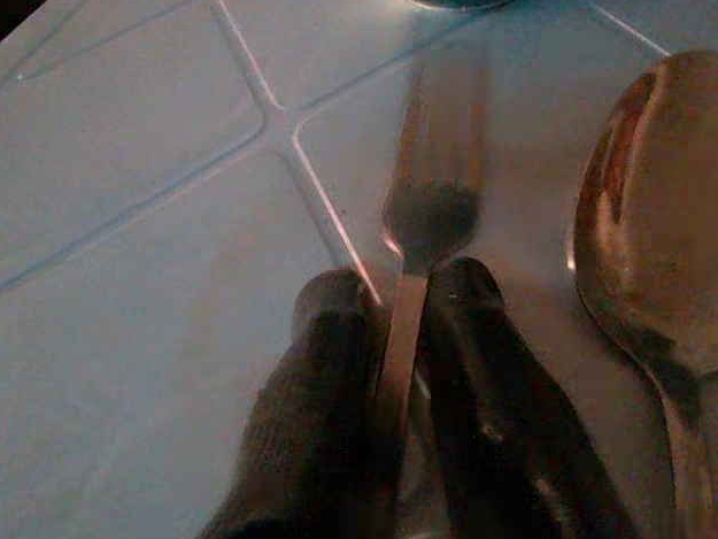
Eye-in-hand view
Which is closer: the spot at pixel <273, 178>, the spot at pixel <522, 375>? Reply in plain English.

The spot at pixel <522, 375> is closest.

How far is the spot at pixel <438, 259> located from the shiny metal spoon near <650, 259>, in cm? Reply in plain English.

Straight line: 4.3 centimetres.

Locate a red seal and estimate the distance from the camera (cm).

I can't tell, because I don't see any red seal.

